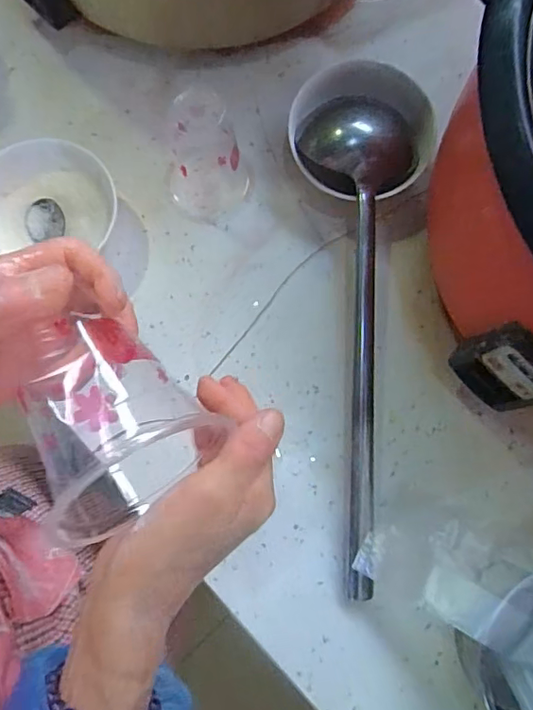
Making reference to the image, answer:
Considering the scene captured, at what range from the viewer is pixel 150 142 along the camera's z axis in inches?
22.32

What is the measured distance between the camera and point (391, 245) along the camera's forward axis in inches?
21.62

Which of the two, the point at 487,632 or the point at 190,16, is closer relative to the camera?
the point at 487,632

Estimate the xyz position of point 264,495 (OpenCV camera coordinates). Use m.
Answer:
(-0.001, 0.075, 0.283)

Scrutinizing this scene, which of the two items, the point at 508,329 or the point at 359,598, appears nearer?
the point at 508,329

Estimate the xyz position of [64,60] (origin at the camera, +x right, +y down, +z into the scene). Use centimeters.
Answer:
(-22.2, -32.4, 58.3)

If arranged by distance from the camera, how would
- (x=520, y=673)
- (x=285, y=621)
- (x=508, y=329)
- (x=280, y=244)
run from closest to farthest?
(x=508, y=329) → (x=520, y=673) → (x=285, y=621) → (x=280, y=244)

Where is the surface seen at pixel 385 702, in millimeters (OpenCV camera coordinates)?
(107, 313, 476)

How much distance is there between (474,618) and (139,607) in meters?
0.286

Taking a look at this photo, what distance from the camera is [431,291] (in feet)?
1.774

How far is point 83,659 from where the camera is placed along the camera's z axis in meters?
0.247

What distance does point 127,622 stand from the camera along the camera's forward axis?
0.797ft

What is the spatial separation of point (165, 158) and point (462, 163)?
0.984ft

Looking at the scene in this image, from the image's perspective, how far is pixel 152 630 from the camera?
254mm

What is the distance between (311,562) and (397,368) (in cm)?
20.5

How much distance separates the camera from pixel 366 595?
18.53 inches

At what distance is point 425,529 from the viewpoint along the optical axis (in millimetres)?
461

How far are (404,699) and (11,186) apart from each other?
610 millimetres

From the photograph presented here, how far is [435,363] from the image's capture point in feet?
1.745

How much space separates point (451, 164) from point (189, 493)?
0.382 m

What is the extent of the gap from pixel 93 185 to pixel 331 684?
0.521m

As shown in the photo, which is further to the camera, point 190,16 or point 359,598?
point 190,16

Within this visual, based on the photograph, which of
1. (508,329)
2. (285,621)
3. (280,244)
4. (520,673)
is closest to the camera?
(508,329)
